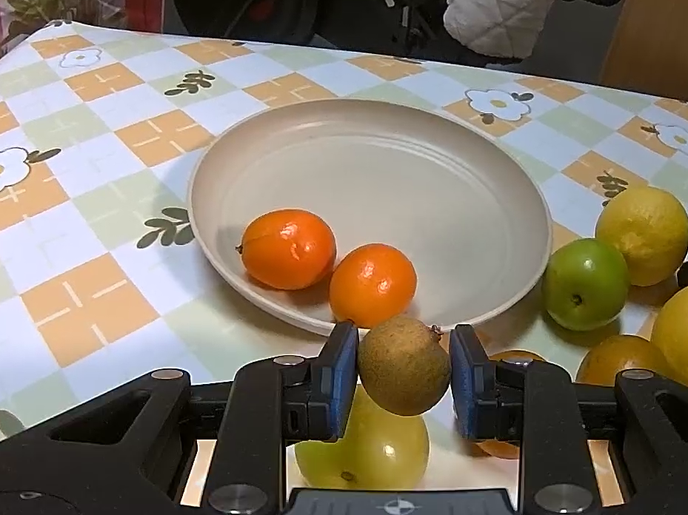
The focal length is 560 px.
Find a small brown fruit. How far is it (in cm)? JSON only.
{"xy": [404, 365], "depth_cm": 13.8}
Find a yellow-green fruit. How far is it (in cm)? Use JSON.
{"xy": [373, 453], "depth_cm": 16.7}
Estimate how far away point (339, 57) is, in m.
0.492
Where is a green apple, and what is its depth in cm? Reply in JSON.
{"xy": [586, 284], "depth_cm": 25.3}
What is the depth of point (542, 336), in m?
0.269
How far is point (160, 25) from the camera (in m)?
1.058
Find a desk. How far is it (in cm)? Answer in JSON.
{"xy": [66, 290], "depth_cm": 23.8}
